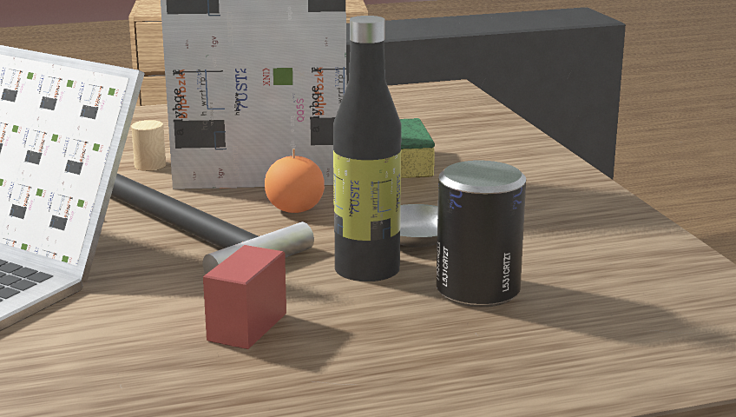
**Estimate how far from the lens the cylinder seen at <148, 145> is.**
1.32 m

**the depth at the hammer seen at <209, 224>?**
1.12 m

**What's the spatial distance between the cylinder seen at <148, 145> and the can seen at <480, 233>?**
0.49 m

